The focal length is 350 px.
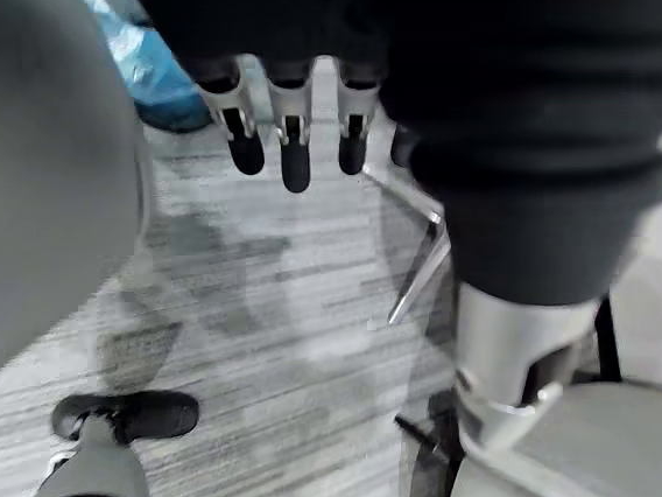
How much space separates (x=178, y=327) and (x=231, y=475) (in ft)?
0.85

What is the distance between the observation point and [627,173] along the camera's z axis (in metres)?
0.04

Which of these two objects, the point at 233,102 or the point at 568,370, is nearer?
the point at 568,370

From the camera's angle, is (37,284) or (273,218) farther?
(273,218)

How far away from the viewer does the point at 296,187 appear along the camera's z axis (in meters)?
0.19

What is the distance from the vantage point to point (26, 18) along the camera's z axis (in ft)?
0.39

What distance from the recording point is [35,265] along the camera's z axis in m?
0.14

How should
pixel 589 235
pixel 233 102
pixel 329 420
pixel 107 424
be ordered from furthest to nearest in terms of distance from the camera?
pixel 329 420 > pixel 107 424 > pixel 233 102 > pixel 589 235

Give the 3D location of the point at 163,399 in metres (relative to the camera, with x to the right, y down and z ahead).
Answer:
(-0.252, 0.227, 0.532)

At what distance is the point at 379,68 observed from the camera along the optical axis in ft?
0.22

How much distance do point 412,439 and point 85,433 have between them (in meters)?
0.58

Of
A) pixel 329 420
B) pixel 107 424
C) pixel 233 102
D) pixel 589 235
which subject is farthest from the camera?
pixel 329 420

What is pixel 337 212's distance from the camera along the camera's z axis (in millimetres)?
685

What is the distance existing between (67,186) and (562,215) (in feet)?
0.58

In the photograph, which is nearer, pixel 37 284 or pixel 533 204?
pixel 533 204

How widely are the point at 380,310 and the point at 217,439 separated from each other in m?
0.37

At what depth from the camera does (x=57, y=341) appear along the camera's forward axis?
0.50 metres

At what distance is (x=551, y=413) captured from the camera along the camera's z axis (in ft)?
1.84

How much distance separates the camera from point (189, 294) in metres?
0.57

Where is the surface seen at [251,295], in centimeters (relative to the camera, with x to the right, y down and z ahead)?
(-13.8, 8.1, 60.9)

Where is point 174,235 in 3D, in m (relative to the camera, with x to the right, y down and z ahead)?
(-0.251, -0.022, 0.563)

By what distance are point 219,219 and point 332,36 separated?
1.838 ft

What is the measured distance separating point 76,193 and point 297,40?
13.6cm
